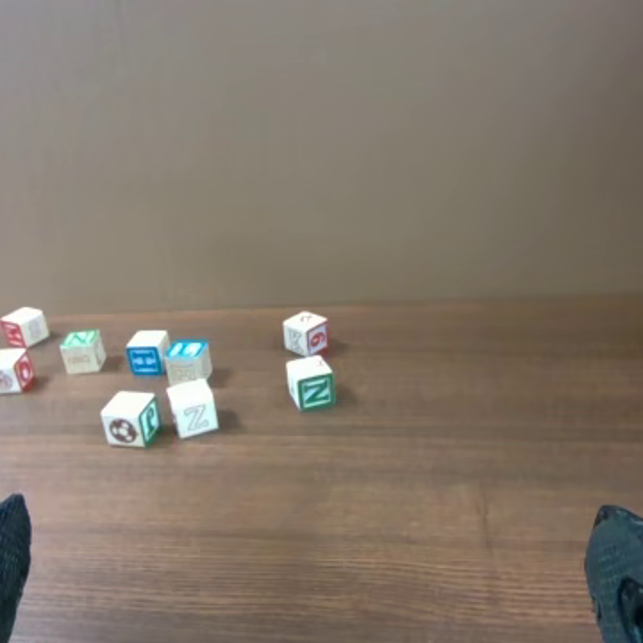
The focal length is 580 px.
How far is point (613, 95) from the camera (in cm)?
52.5
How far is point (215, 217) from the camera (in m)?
0.610
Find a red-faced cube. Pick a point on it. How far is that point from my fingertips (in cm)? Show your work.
Where the fingertips would meet: pixel (307, 532), depth ≈ 9.5 cm
Red-faced cube: pixel (6, 367), depth ≈ 50.0 cm
Forward = object depth - fingertip depth = 50.0 - 9.5 = 40.5 cm
Right of the fingertips ≈ -26.2 cm
Down from the fingertips ≈ 0.6 cm
Straight-line distance = √(forward² + right² + down²) = √(40.5² + (-26.2)² + 0.6²) = 48.2 cm
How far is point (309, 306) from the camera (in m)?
0.641
